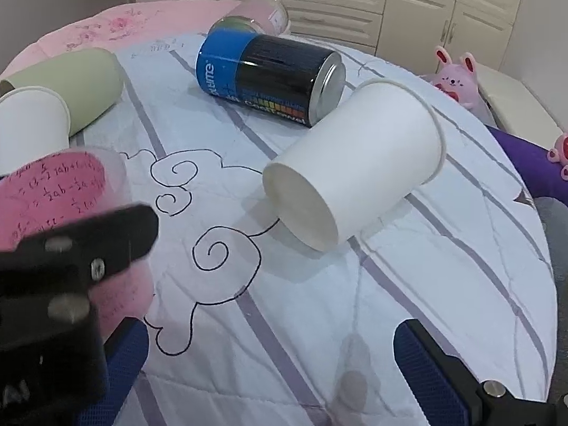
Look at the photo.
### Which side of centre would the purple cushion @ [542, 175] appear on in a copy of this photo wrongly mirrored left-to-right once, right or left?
Left

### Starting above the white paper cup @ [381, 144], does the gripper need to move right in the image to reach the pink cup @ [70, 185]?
No

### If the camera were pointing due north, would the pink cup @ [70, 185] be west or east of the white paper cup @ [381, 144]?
West

